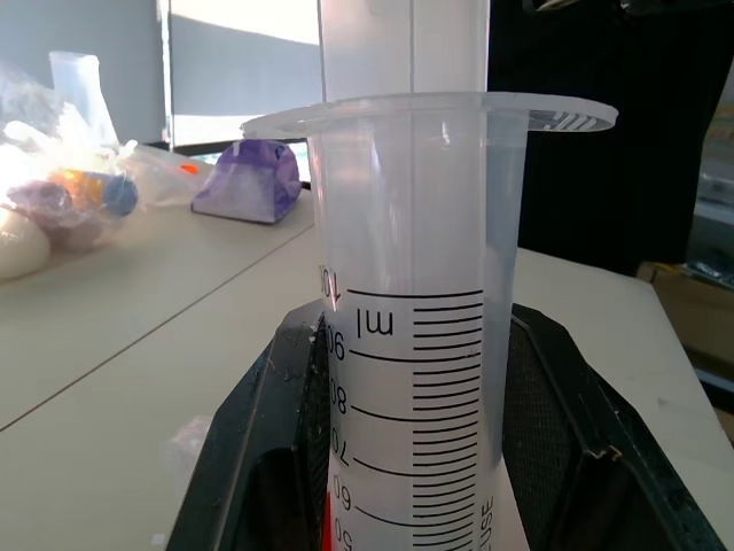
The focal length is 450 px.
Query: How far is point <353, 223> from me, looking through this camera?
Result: Somewhere near 7.4 centimeters.
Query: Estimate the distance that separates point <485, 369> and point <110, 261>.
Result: Somewhere around 41.1 centimeters.
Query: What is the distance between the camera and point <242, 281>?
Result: Looks like 40.1 centimeters.
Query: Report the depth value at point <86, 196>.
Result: Roughly 38.7 centimeters.
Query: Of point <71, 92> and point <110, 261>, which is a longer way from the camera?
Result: My answer is point <71, 92>.
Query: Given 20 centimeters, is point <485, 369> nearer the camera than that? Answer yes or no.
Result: yes
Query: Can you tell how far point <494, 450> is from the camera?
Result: Close to 8.5 centimeters.
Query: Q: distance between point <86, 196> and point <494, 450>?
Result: Just about 41.7 centimeters.
